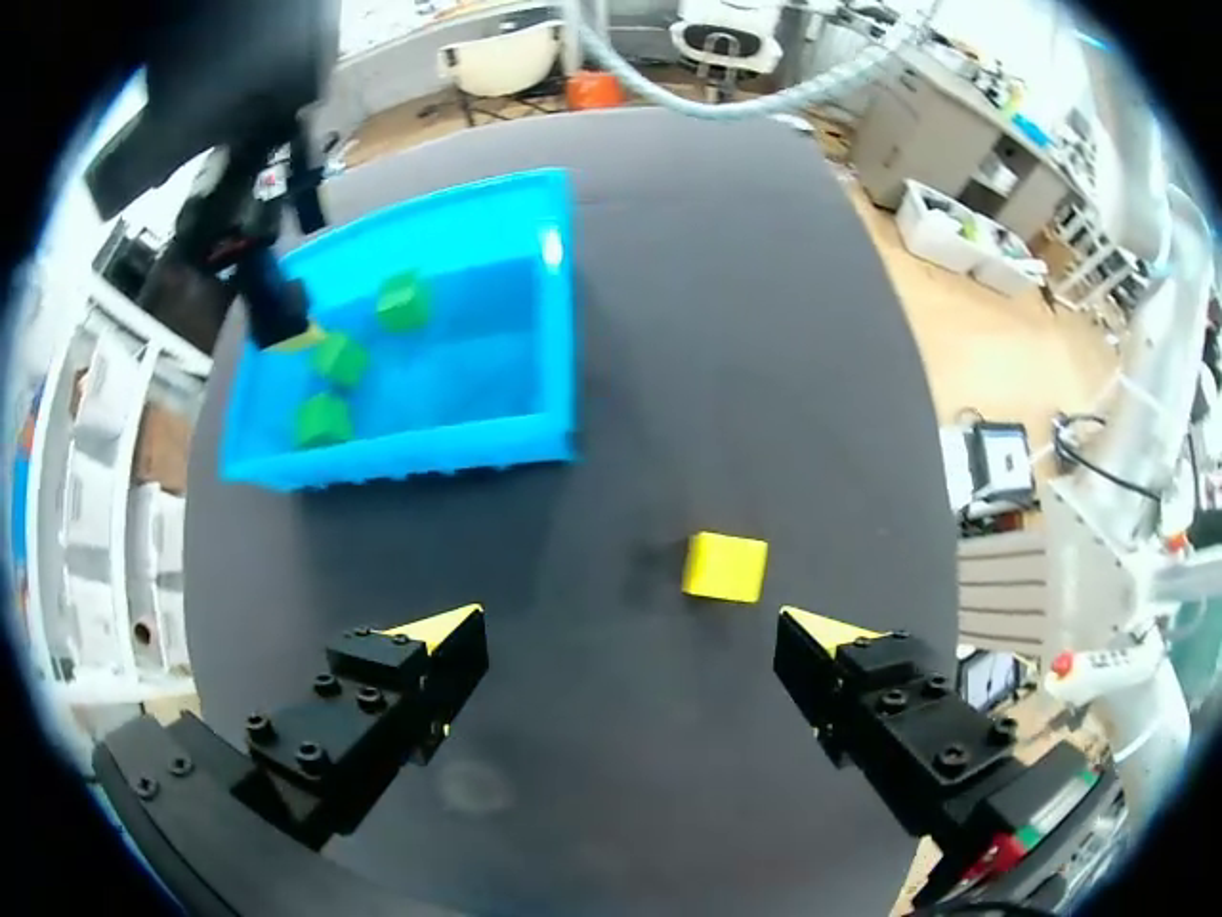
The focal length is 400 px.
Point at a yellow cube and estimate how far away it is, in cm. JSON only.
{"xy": [728, 564], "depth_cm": 18.0}
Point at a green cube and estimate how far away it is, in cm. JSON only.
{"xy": [325, 421], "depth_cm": 19.8}
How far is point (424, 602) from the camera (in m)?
0.203
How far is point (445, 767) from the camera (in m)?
0.178
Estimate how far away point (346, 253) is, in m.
0.201
